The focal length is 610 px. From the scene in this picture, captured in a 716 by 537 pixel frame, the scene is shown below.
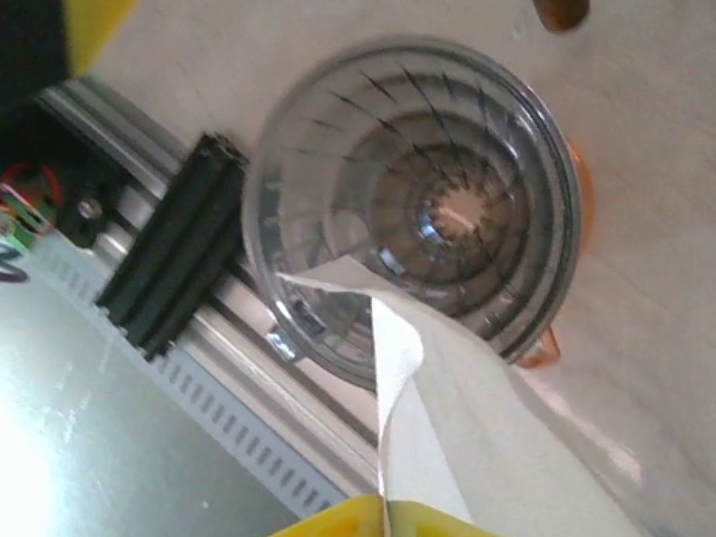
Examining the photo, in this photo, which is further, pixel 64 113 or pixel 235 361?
pixel 64 113

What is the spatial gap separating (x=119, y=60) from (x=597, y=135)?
310mm

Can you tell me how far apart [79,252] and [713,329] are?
1.376 ft

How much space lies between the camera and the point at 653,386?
0.31 meters

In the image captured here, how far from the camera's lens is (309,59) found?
36.2 cm

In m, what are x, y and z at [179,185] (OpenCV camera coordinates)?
(-0.111, -0.051, 0.387)

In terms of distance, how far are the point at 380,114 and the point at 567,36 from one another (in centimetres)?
16.0

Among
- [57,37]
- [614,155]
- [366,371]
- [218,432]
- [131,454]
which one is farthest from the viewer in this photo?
[131,454]

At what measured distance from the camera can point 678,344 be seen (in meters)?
0.30

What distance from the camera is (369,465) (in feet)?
1.26

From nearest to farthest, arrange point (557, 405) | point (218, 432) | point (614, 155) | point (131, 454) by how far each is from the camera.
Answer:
point (614, 155) < point (557, 405) < point (218, 432) < point (131, 454)

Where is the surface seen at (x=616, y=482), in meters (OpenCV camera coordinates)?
(0.143, 0.118, 0.322)

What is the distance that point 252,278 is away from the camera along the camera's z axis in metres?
0.40

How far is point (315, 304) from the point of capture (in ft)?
0.68

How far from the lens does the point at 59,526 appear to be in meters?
0.51

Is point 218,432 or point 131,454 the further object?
point 131,454

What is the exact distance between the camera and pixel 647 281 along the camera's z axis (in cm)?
30.3

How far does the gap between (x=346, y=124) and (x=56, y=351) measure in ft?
1.27

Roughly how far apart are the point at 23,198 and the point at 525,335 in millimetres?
397

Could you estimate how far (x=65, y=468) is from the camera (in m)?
0.50

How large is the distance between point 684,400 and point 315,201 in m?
0.23

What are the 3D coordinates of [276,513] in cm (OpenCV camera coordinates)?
(-5.7, 17.3, 41.9)

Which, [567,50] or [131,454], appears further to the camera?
[131,454]
